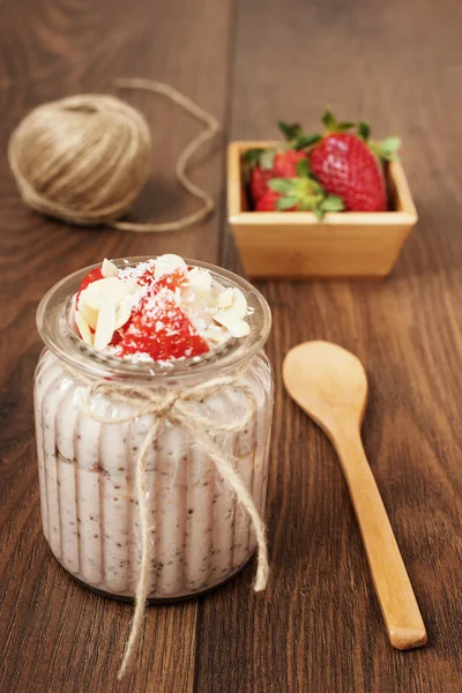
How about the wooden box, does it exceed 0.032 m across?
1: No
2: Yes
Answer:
2
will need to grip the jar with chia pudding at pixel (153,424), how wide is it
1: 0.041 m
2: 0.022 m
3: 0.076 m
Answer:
3
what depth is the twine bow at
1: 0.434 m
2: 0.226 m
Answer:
1
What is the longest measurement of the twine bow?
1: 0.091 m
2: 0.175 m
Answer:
1
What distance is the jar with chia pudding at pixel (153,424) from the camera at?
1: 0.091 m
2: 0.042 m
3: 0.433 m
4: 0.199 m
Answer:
3
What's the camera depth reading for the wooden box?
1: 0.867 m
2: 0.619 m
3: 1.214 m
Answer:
2
